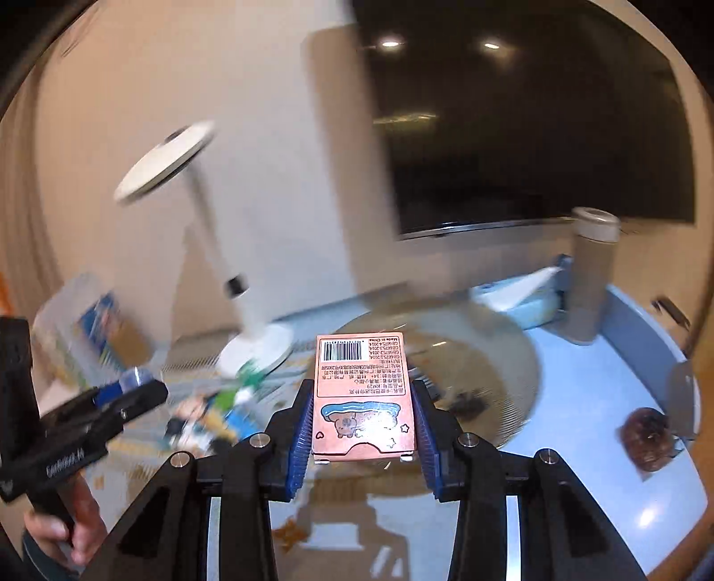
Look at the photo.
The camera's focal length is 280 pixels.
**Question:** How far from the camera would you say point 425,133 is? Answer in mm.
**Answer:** 306

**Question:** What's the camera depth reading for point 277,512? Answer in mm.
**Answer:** 235

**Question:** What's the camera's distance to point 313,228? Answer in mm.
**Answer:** 477

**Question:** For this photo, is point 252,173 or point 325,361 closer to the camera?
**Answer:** point 325,361

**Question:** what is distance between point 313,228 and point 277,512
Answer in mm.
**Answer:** 446

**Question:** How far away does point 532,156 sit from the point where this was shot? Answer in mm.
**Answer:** 305

